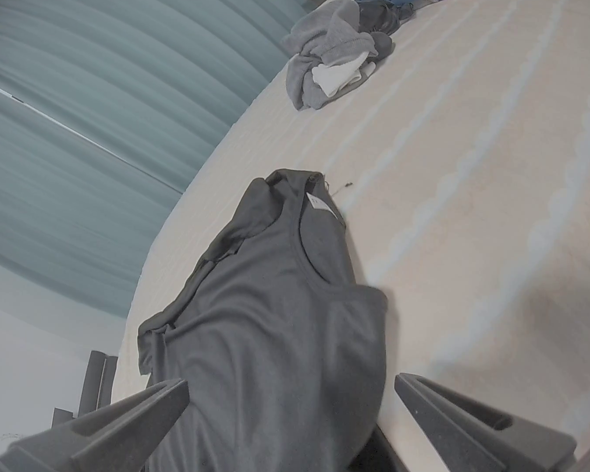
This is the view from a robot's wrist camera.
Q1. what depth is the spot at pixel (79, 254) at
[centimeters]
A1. 149.3 cm

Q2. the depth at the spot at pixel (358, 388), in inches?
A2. 4.4 in

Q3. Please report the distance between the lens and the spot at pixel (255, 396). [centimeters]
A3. 16.3 cm

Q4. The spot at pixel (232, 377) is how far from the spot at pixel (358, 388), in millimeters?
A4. 143 mm

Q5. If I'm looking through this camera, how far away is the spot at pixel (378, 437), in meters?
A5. 0.091 m

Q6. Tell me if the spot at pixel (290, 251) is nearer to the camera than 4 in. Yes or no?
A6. no

